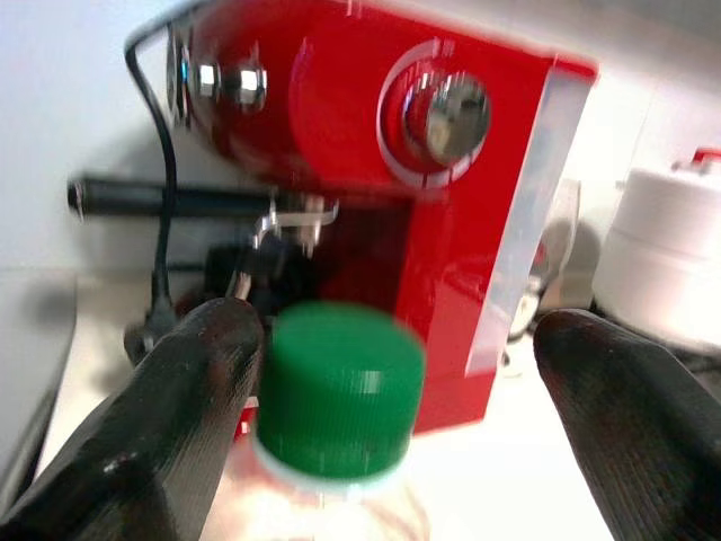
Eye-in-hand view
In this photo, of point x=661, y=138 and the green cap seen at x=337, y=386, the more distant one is point x=661, y=138.
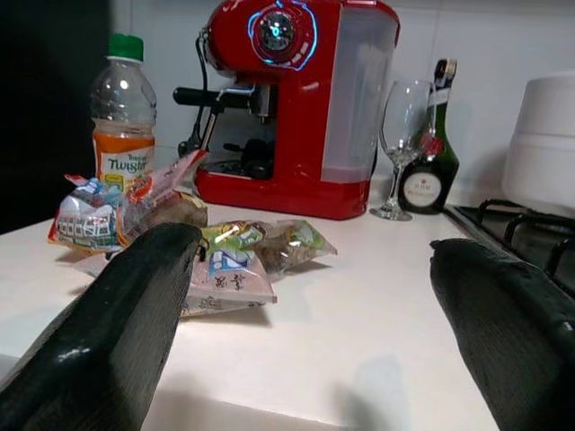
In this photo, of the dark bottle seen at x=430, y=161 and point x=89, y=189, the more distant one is the dark bottle seen at x=430, y=161.
